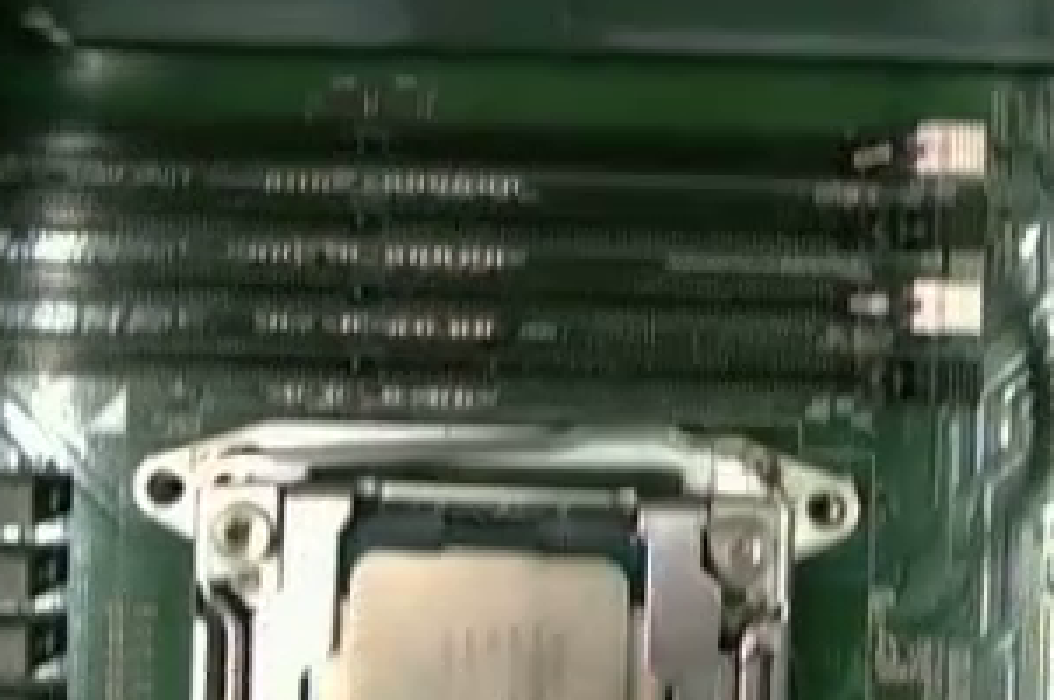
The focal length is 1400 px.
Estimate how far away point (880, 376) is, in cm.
19.6
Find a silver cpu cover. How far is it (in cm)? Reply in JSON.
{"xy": [453, 614], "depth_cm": 19.0}
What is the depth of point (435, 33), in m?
0.188
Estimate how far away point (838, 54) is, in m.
0.196
